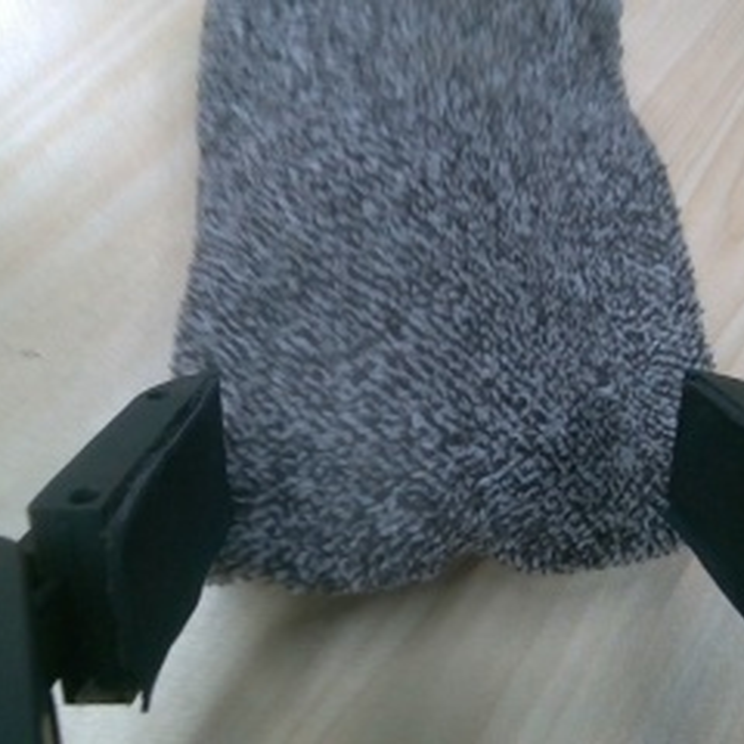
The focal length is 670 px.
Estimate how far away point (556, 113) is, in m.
0.149
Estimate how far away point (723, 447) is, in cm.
7.9
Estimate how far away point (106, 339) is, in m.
0.139
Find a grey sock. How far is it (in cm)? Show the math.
Pixel: (432, 261)
Opposite edges: (187, 296), (695, 296)
Span in pixels = 695 - 187 = 508 px
True span: about 9.6 cm
Depth = focal length * true span / span in pixels = 670 * 9.6 / 508 = 12.7 cm
